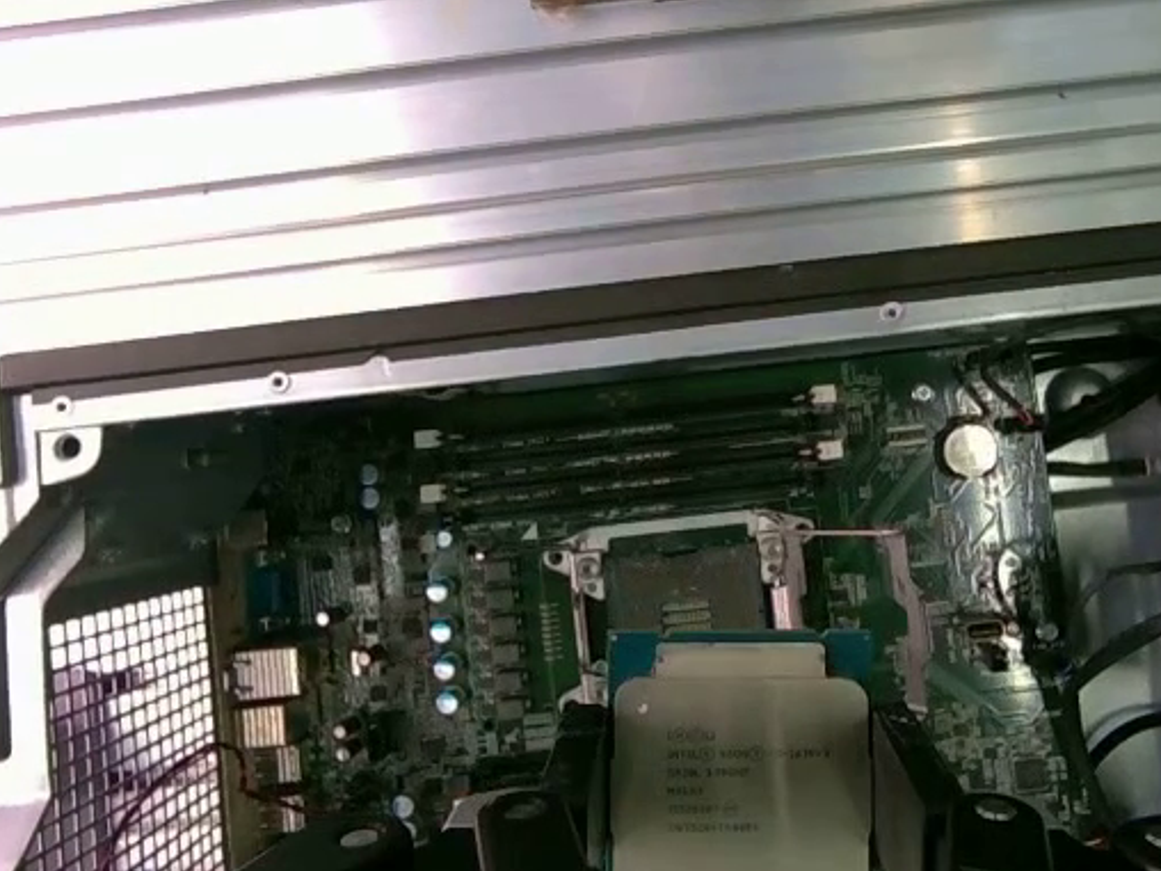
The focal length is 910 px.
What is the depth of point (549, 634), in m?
0.342
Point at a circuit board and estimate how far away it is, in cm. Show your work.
Pixel: (421, 593)
Endpoints: (246, 604), (1055, 587)
Span in pixels = sqrt((1055 - 246)**2 + (604 - 587)**2) = 809 px
Actual span ~ 30.3 cm
Depth = focal length * actual span / span in pixels = 910 * 30.3 / 809 = 34.1 cm
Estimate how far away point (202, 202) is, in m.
0.382
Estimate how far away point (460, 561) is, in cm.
34.4
